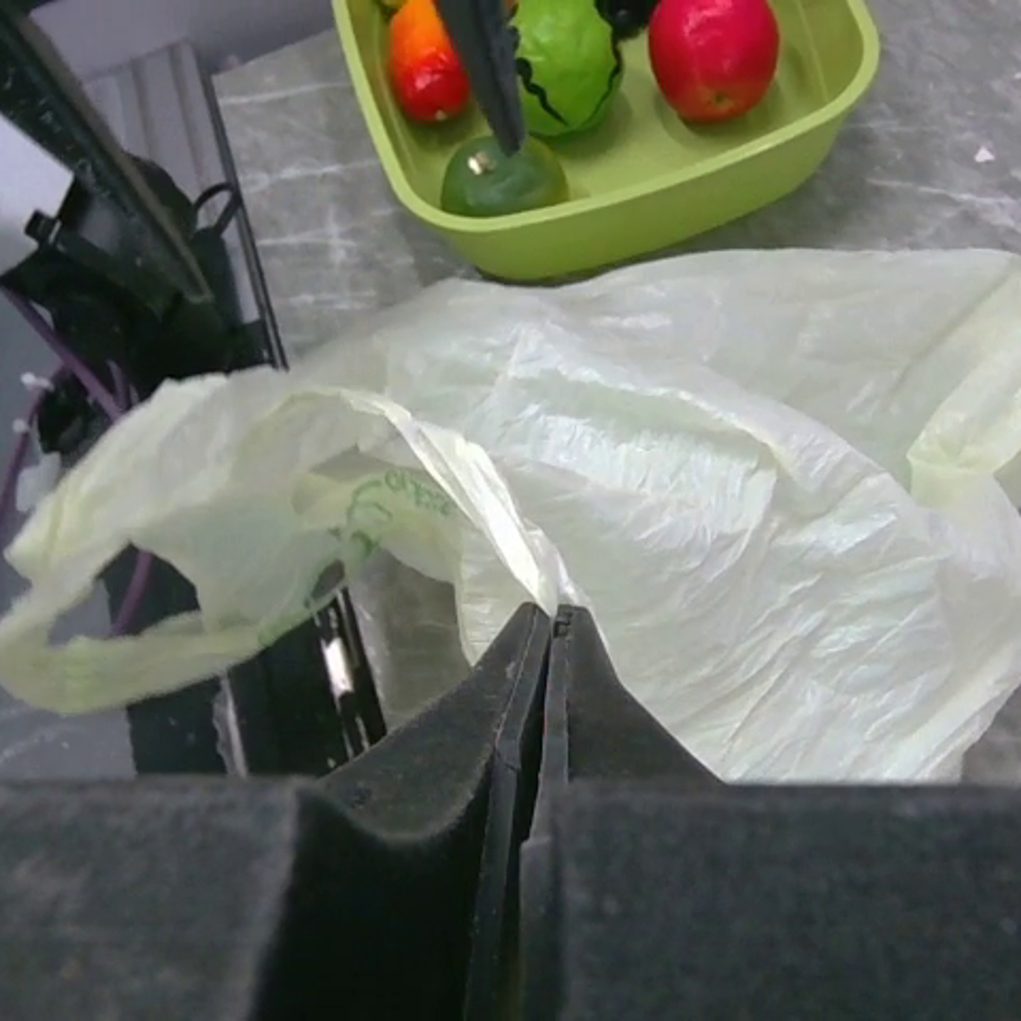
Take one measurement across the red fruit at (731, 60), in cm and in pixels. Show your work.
Physical size ≈ 7.3 cm
Opposite edges: (651, 60), (777, 60)
Size in pixels = 777 - 651 = 126 px
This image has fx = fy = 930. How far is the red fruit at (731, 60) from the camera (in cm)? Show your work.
Depth = focal length * physical size / size in pixels = 930 * 7.3 / 126 = 53.9 cm
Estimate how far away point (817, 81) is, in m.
0.558
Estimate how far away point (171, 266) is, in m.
0.457
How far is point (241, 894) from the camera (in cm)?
3.1
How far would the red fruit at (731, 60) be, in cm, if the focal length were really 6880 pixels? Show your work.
Depth = focal length * physical size / size in pixels = 6880 * 7.3 / 126 = 398.6 cm
